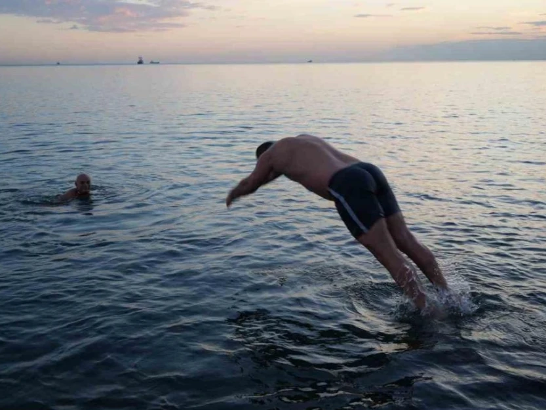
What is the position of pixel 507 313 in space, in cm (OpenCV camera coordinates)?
(306, 141, 736)

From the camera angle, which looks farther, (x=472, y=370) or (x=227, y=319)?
(x=227, y=319)

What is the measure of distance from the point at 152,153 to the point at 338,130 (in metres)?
10.7

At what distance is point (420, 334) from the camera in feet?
22.4

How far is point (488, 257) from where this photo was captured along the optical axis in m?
9.66

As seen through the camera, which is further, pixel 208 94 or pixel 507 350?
pixel 208 94

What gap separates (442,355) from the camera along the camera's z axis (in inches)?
248

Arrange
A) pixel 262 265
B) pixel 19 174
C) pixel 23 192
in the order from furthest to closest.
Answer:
pixel 19 174 > pixel 23 192 > pixel 262 265

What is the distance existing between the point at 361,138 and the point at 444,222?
1452 cm

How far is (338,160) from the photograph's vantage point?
6.93 m

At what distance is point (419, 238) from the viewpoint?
11.0m

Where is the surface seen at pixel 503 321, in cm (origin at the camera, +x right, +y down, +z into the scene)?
(291, 147, 711)

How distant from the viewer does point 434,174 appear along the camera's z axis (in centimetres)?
1789

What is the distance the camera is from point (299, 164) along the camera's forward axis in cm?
697

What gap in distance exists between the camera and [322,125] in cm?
3171

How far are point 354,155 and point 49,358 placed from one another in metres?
16.6

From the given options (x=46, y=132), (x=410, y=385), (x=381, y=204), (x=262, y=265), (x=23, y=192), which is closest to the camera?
(x=410, y=385)

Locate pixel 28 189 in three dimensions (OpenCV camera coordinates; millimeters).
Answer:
(-6785, -437, 15550)

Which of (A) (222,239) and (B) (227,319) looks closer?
(B) (227,319)

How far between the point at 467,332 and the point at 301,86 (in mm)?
73610

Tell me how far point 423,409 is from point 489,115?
113ft

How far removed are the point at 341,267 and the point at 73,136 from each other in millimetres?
21886

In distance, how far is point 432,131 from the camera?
29.3m
